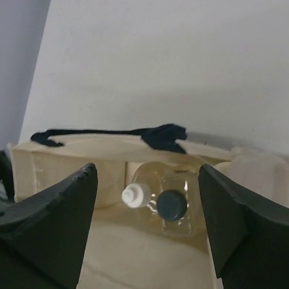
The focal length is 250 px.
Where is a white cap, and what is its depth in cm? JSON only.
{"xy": [135, 195], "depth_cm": 30.5}
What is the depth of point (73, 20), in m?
0.727
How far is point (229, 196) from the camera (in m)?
0.092
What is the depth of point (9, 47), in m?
0.798
